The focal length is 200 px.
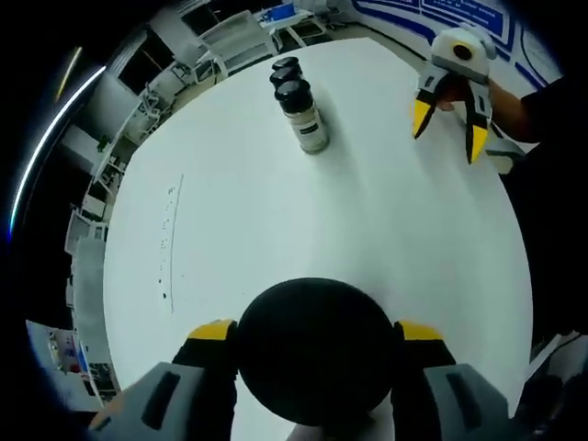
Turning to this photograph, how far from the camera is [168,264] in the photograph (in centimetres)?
29.3

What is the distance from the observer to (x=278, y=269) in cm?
23.1

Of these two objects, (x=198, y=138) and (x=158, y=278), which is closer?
(x=158, y=278)

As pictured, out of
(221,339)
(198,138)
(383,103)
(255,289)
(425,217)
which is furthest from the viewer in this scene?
(198,138)

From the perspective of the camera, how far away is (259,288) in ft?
0.760

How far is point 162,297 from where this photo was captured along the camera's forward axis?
28.0 centimetres

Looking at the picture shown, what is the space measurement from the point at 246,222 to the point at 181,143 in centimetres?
38.6

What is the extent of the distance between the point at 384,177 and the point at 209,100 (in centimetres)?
60.0

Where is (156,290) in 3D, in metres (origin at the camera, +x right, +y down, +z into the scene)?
(-0.306, 0.110, 0.289)

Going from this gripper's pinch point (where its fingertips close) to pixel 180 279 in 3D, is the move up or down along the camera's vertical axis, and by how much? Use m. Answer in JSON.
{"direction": "down", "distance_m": 0.024}

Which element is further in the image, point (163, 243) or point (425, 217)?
point (163, 243)

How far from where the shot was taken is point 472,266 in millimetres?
165

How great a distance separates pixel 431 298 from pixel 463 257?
0.063 meters

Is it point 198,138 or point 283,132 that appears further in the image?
point 198,138

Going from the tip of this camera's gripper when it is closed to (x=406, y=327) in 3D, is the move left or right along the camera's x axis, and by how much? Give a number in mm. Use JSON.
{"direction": "right", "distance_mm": 58}

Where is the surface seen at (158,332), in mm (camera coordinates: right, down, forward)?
(-302, 193, 265)

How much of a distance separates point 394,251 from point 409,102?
0.270 m

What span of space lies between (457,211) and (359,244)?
136mm

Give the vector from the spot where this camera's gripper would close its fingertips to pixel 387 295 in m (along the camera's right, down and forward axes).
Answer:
(0.087, 0.013, 0.065)

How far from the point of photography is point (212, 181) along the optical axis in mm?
310

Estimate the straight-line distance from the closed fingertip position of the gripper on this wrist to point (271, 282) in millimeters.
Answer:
114

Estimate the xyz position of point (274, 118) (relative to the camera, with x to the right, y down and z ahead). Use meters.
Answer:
(-0.065, -0.224, 0.314)

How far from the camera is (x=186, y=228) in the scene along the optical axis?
30.0 cm

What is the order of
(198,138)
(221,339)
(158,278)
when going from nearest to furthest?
(221,339)
(158,278)
(198,138)

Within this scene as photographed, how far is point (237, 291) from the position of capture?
0.239 metres

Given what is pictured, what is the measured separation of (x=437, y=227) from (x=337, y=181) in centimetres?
13.8

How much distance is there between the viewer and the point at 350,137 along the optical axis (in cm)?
25.5
